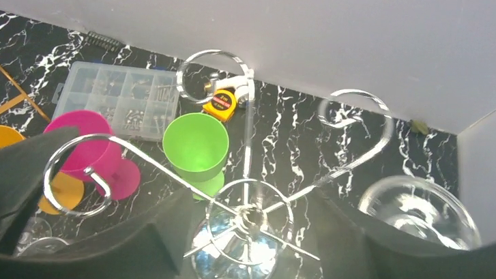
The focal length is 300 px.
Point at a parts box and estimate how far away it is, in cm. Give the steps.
Position in the image: (116, 90)
Edge pixels: (63, 86), (176, 109)
Apparent span = √((176 − 63)² + (109 − 86)²) = 115 px
Real span ≈ 20.7 cm
Distance = focal length × real span ÷ apparent span = 300 × 20.7 ÷ 115 = 54.0 cm
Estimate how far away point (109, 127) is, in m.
0.376
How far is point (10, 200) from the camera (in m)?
0.176
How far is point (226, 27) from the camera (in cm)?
52.7
